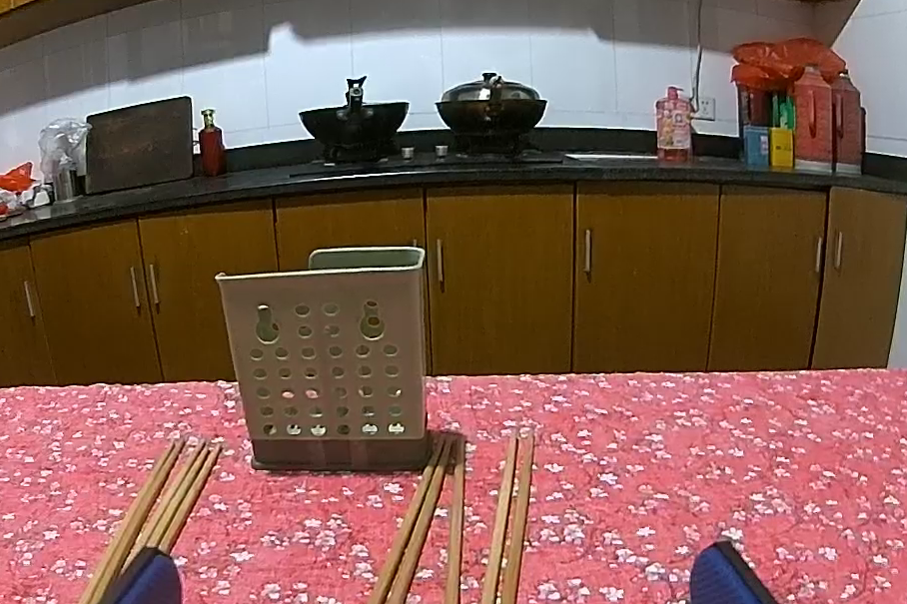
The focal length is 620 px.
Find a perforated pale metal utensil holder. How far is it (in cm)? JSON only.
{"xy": [328, 346], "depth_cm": 39.2}
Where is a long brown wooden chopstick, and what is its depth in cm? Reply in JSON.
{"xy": [439, 449], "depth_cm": 44.4}
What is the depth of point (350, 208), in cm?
146.1
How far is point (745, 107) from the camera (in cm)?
184.1
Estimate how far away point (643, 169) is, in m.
1.46
